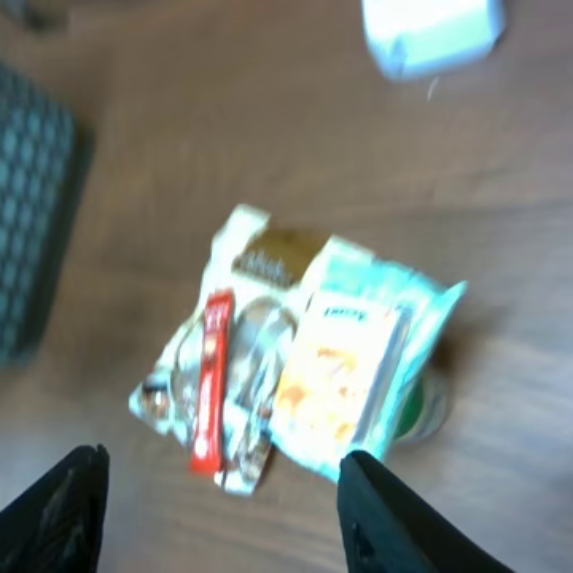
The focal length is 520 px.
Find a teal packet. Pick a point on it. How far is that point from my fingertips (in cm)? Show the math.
Where the fingertips would meet: at (224, 474), depth: about 9.5 cm
Teal packet: at (374, 292), depth: about 29.9 cm
Forward = object depth - fingertip depth = 29.9 - 9.5 = 20.4 cm
Right of the fingertips: about 8.6 cm
Down from the fingertips: about -3.1 cm
Distance = sqrt(forward^2 + right^2 + down^2) = sqrt(20.4^2 + 8.6^2 + (-3.1)^2) = 22.4 cm
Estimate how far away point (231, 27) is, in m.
0.583
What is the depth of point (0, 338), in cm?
61.4
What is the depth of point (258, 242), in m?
0.472
